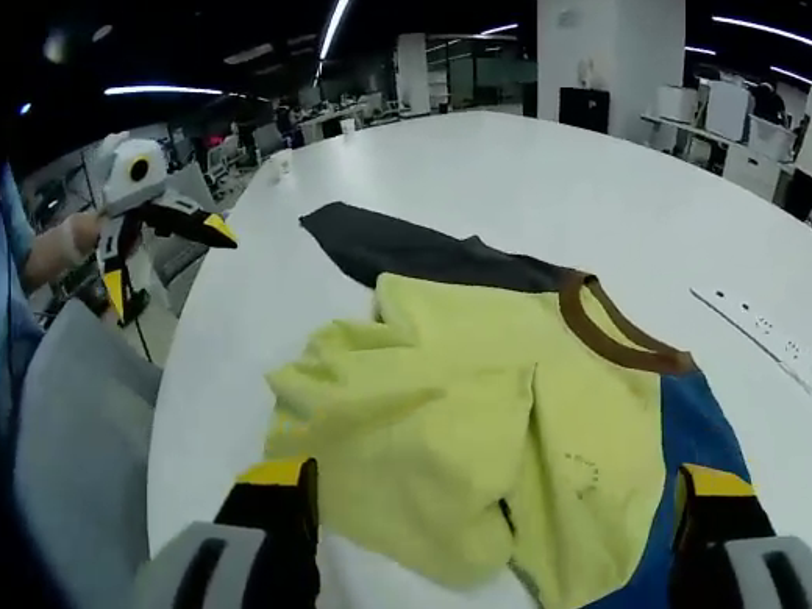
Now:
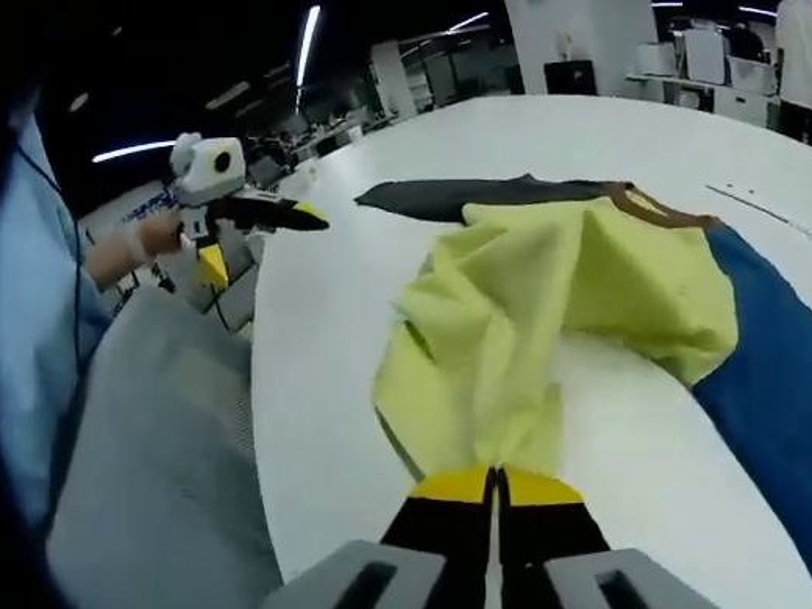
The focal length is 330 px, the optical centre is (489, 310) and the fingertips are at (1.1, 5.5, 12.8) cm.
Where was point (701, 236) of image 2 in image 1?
[656, 385]
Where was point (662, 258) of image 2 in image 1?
[589, 417]
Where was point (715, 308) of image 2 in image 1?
[629, 510]
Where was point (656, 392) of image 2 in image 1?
out of view
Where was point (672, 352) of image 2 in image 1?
[544, 565]
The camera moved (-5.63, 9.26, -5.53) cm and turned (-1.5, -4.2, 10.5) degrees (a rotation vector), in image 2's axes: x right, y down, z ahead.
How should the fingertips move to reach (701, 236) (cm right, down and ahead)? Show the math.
Same point in image 1: (656, 385)
Lens distortion: too large to triangulate
Depth by eye ≈ 24.9 cm
Right of the camera ≈ 19.2 cm
Down from the camera ≈ -6.7 cm
Offset = (right, down, depth) - fingertips = (19.2, -6.7, 24.9) - (1.1, 5.5, 12.8) = (18.1, -12.2, 12.1) cm
Between the fingers? no
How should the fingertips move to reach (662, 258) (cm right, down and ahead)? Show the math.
Same point in image 1: (589, 417)
Lens distortion: too large to triangulate
Depth by eye ≈ 24.0 cm
Right of the camera ≈ 14.1 cm
Down from the camera ≈ -4.3 cm
Offset = (right, down, depth) - fingertips = (14.1, -4.3, 24.0) - (1.1, 5.5, 12.8) = (13.0, -9.8, 11.2) cm
Between the fingers? no
